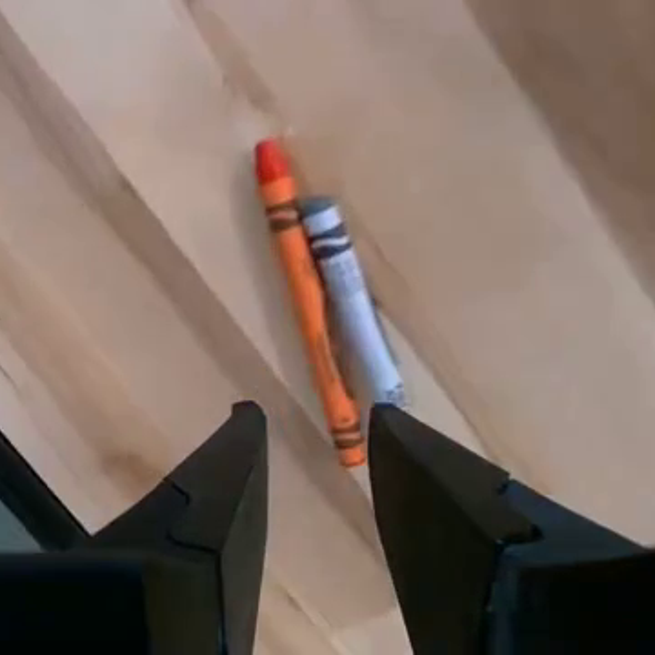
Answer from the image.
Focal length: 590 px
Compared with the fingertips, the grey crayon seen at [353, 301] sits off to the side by one centimetre right.
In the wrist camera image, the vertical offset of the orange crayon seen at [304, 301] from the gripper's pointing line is one centimetre up.
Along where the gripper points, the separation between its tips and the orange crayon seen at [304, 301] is five centimetres.
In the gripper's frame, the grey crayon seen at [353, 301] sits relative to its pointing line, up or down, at one centimetre up.
